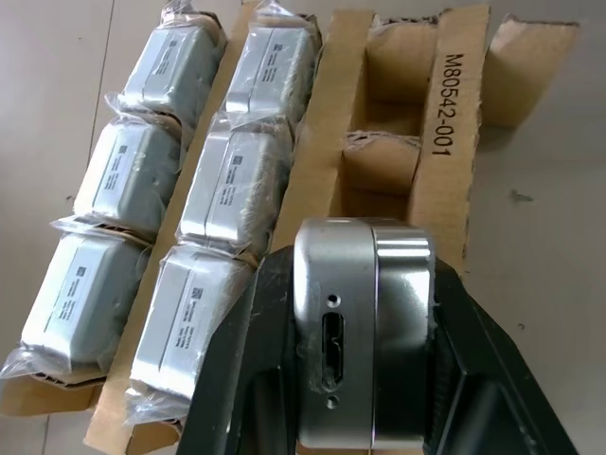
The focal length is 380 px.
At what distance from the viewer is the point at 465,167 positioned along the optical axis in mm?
119

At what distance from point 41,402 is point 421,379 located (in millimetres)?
123

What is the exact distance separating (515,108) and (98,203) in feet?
0.541

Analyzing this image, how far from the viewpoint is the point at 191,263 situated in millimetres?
114

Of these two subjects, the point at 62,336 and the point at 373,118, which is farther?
the point at 373,118

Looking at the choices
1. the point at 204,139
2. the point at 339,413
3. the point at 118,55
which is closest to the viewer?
the point at 339,413

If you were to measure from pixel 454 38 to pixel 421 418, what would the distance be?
0.131 m

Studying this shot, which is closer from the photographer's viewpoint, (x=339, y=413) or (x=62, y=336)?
(x=339, y=413)

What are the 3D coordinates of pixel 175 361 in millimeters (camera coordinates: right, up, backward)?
(-36, -37, -106)

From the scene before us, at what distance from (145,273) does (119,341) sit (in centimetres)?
2.4

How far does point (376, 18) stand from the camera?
143mm

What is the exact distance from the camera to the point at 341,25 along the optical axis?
149 millimetres

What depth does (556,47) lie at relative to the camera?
0.129 m

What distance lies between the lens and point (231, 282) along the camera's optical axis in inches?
4.35

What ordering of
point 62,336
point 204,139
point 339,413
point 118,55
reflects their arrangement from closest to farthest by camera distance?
point 339,413, point 62,336, point 204,139, point 118,55

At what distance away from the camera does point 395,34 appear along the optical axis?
5.50 inches

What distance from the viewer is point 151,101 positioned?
137 mm

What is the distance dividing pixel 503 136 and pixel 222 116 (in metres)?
0.116

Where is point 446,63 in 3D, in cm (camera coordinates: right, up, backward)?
(5.2, 6.0, -13.4)

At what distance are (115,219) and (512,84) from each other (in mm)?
157

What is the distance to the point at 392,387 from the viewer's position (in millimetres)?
64

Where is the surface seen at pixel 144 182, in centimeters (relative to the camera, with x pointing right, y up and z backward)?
(-5.6, 1.7, -13.2)

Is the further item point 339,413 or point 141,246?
point 141,246
